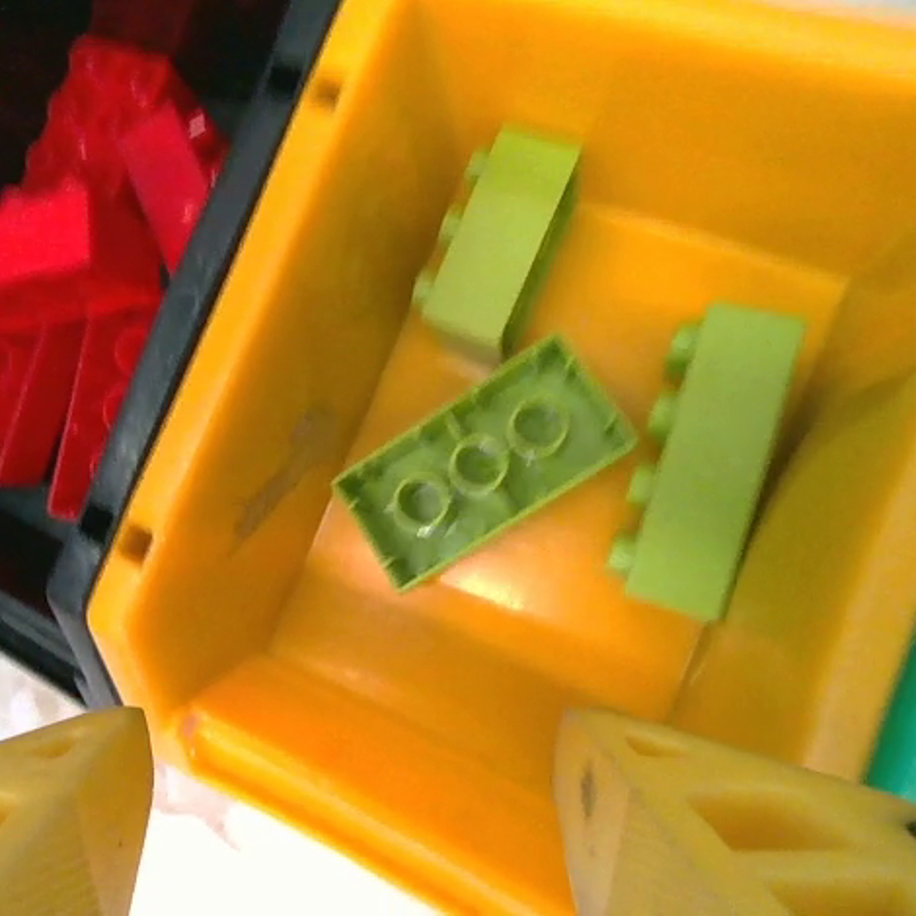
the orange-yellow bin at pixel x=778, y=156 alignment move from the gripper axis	8 cm right, 6 cm up
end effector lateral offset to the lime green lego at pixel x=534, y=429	4 cm right
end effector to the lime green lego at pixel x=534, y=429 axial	9 cm
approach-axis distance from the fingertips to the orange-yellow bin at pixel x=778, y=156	8 cm
